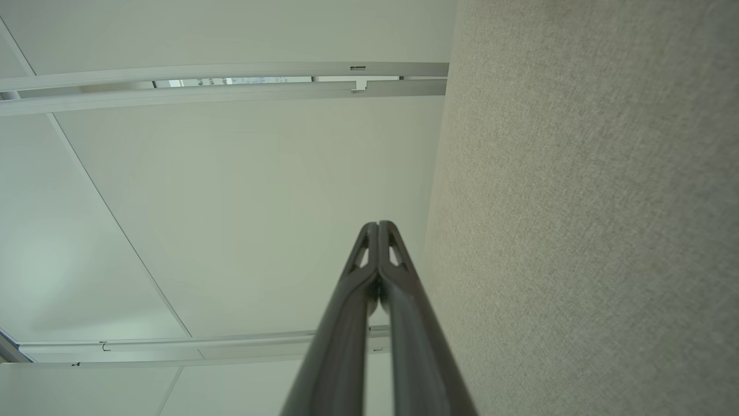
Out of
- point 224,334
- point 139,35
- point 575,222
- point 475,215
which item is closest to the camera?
point 575,222

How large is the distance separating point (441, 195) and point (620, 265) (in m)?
0.288

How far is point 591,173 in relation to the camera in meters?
0.152

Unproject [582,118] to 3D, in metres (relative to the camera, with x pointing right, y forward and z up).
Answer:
(0.120, 0.155, 0.050)

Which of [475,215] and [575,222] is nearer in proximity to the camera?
[575,222]

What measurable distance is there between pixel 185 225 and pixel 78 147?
32.7cm

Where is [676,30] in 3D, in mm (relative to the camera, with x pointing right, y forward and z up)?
(125, 105, 71)

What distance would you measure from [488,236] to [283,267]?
33.55 inches

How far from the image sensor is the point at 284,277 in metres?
1.025

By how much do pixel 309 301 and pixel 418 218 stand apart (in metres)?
0.544

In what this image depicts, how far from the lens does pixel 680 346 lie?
0.116 meters

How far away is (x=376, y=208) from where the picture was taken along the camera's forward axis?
894 millimetres

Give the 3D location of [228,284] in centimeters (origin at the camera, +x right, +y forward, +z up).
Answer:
(-50.0, 101.6, -27.7)

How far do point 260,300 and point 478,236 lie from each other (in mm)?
1000

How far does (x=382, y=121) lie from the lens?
74.4cm

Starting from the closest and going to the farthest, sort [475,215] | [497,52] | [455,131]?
[497,52] → [475,215] → [455,131]

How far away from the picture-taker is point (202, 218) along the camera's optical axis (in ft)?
2.813

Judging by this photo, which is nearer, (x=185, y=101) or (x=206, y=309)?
(x=185, y=101)

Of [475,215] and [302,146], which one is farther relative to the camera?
[302,146]

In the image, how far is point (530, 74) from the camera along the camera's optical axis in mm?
196

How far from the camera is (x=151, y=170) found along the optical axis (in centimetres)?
76.1

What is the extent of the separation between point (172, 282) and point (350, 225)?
0.667 metres

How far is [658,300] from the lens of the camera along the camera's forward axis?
0.404 feet
